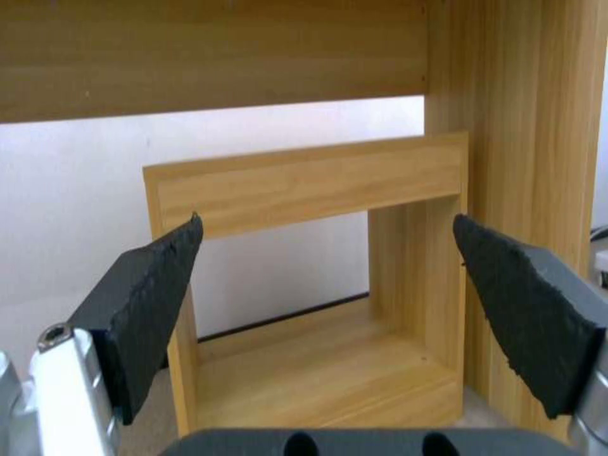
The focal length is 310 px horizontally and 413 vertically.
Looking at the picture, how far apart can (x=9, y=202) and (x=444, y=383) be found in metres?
1.14

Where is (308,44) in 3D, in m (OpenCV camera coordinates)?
(0.007, -0.301, 0.669)

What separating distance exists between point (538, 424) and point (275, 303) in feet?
2.44

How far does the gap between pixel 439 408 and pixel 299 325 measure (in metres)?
0.38

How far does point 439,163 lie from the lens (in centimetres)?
53.9

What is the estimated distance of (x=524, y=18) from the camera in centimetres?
54.7

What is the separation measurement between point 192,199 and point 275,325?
50.1cm

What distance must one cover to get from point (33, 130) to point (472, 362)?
118.8cm

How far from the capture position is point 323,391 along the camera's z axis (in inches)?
25.97

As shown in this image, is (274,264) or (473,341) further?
(274,264)

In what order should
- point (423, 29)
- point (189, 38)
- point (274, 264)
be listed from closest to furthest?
point (189, 38) < point (423, 29) < point (274, 264)

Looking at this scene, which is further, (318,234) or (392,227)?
(318,234)

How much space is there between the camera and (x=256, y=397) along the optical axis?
0.66 metres

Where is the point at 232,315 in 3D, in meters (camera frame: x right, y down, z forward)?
(-0.246, 0.219, 1.034)

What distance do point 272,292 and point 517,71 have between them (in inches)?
31.94

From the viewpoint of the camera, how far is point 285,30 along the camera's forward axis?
0.65m

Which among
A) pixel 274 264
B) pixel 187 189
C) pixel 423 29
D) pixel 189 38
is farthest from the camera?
pixel 274 264

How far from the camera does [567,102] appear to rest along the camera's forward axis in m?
0.50

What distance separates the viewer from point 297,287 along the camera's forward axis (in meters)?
1.09

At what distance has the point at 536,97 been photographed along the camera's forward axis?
544 millimetres

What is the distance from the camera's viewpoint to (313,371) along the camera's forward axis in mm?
715

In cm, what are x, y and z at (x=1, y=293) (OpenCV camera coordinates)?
(-83.4, 13.5, 83.8)
